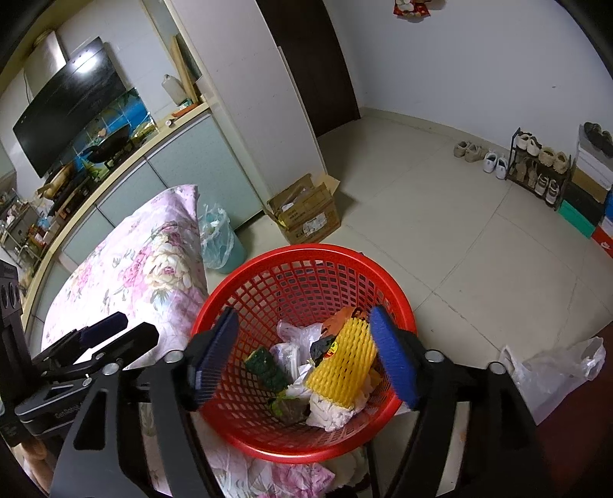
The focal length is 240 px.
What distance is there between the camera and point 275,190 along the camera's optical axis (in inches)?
42.45

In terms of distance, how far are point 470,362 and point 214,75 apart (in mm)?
1363

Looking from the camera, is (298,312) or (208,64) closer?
(298,312)

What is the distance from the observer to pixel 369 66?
150.0 cm

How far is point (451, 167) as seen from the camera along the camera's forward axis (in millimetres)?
1193

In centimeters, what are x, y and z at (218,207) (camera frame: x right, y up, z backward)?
(-43.0, 22.1, -111.5)

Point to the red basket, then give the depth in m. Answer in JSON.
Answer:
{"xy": [306, 252], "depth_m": 0.245}

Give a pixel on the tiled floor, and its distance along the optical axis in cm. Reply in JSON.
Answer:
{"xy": [440, 229], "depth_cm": 97.1}

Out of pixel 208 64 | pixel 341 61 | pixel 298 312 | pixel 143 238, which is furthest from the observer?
pixel 341 61

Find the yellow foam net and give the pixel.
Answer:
(340,367)

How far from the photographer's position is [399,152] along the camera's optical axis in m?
1.449

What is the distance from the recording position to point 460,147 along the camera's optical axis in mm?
1182

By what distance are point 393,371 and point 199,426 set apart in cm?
17.2

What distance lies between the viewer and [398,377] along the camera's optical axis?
7.4 centimetres

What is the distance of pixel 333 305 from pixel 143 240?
36.4 centimetres

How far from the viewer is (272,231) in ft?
4.340

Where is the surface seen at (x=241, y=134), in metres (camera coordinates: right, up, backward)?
(-0.251, 0.469, -0.837)

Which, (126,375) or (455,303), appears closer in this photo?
(126,375)

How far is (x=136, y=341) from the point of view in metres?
0.113

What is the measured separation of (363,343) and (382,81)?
83.64 inches
